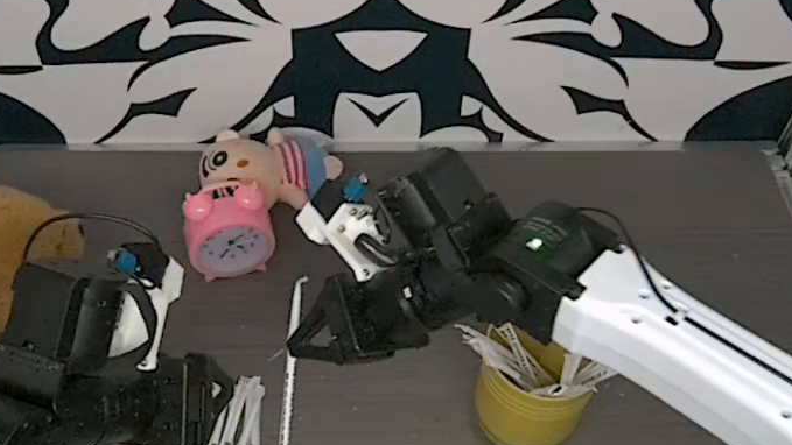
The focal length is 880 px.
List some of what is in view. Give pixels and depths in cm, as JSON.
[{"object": "pink alarm clock", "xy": [229, 226], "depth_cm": 104.3}]
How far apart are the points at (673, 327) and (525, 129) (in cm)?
77.9
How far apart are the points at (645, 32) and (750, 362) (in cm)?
74.8
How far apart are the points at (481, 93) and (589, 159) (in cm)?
18.9
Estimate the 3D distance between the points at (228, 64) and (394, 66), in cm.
22.0
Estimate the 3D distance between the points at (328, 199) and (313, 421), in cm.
34.4
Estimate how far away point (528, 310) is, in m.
0.561
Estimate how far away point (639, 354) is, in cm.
52.1
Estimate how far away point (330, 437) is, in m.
0.960
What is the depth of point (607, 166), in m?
1.247
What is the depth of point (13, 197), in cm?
89.4
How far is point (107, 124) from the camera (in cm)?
124.1
